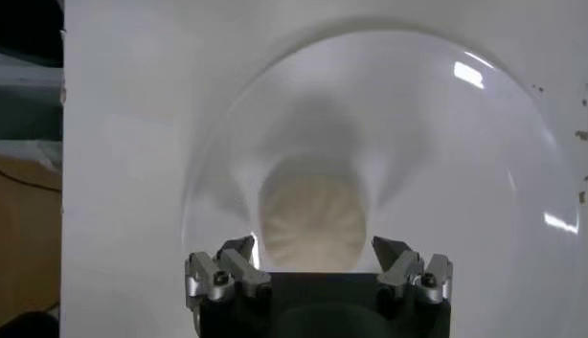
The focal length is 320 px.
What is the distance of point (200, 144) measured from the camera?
257 millimetres

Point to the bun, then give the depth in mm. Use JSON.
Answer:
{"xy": [310, 220], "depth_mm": 263}

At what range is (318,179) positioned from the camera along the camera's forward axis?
25.1 centimetres

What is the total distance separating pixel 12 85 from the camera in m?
0.748

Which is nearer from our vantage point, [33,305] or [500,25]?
[500,25]

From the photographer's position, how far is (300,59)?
0.239 metres

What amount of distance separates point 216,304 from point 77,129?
0.650 ft

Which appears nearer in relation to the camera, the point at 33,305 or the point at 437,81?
the point at 437,81

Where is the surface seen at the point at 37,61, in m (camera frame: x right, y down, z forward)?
(-0.569, -0.238, 0.711)

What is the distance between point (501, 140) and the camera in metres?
0.260

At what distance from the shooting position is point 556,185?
261 millimetres

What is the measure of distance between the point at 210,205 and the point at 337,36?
159mm

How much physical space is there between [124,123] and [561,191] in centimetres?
36.5

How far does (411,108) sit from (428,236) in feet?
0.353

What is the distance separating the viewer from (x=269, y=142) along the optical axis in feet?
0.817

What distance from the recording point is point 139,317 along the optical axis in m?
0.253

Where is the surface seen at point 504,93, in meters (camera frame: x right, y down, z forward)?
(0.169, -0.061, 0.251)

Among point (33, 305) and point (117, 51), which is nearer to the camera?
point (117, 51)
